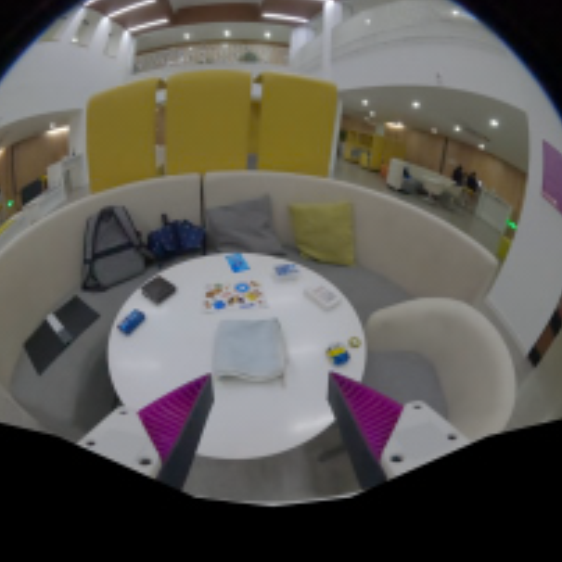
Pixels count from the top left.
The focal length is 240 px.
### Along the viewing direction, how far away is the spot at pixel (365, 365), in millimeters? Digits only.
883

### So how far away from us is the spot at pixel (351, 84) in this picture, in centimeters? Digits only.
429.7

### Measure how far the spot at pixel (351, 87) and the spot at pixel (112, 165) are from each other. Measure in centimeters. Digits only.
593.8

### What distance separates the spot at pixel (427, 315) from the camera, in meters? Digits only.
0.877

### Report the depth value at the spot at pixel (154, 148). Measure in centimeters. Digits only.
125.9

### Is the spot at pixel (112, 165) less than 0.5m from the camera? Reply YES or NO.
NO

